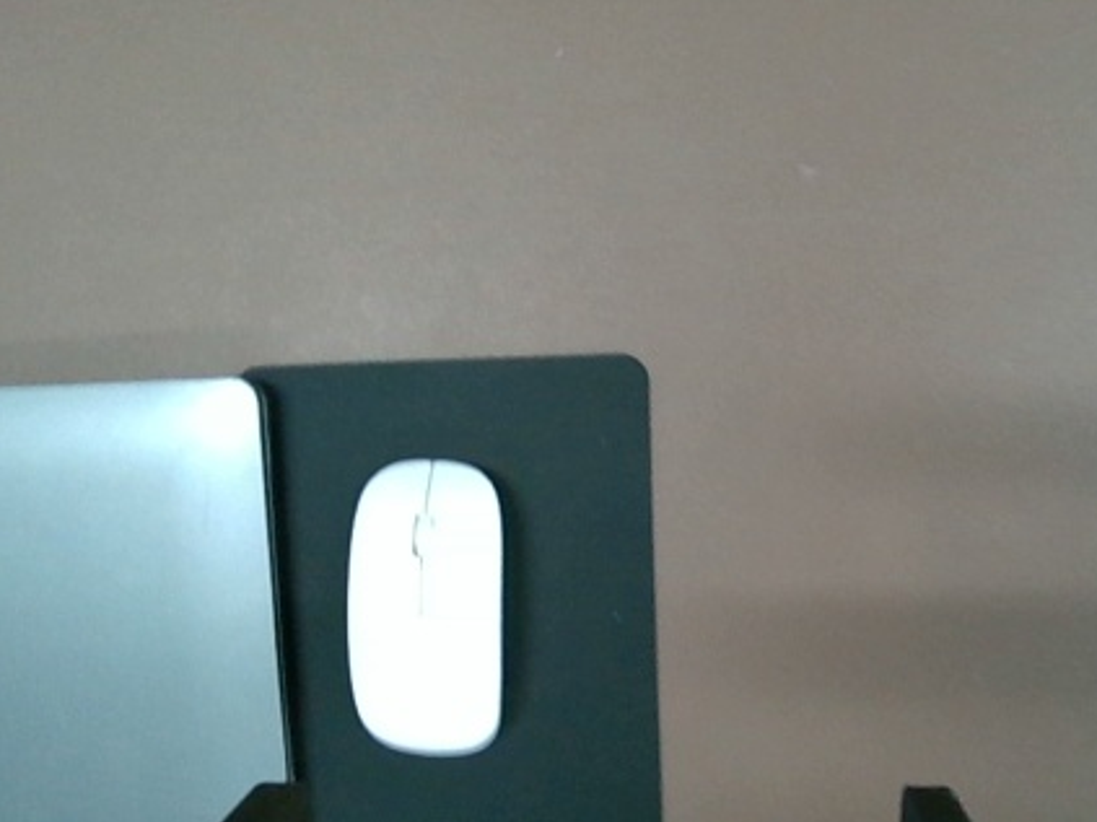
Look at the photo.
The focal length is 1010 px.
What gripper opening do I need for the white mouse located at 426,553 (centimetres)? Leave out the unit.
5.8
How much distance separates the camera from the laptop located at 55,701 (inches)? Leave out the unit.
15.6
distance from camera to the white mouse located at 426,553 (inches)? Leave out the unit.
14.9
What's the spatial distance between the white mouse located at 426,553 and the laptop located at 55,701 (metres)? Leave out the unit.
0.165
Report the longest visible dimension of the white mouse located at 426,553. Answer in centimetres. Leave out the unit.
11.5
